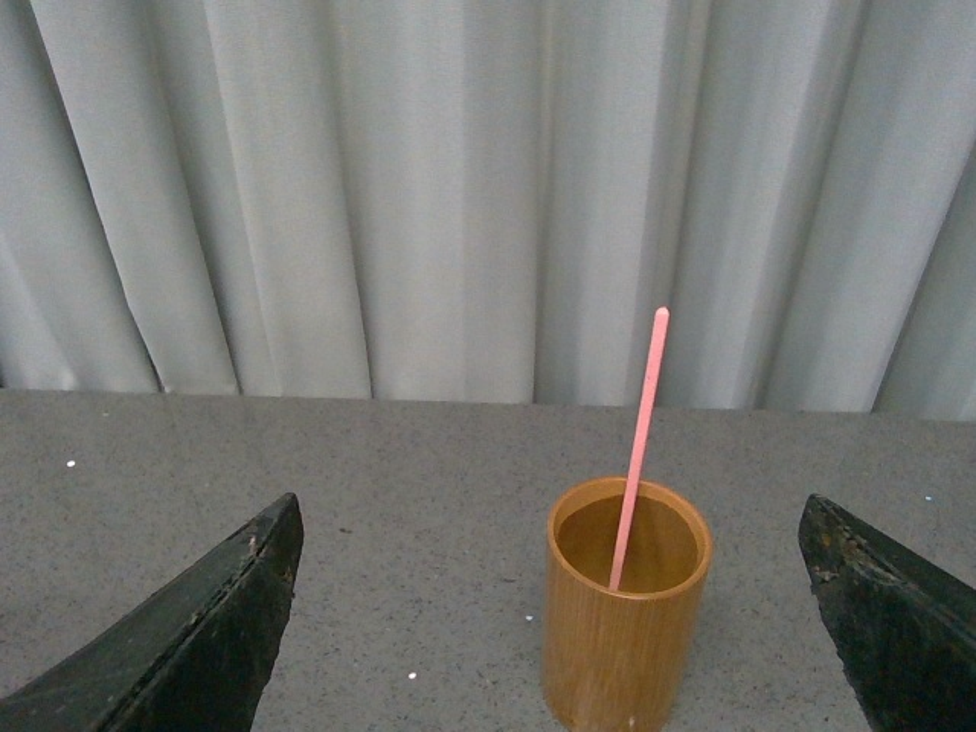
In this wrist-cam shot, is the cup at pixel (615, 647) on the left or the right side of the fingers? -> Right.
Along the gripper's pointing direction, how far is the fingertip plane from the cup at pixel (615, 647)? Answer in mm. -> 109 millimeters.
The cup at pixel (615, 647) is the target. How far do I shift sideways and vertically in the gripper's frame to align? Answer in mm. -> 52 millimeters right, then 188 millimeters down.
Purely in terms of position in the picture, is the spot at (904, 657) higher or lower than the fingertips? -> Lower.
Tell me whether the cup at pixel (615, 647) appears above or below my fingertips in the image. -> Below.
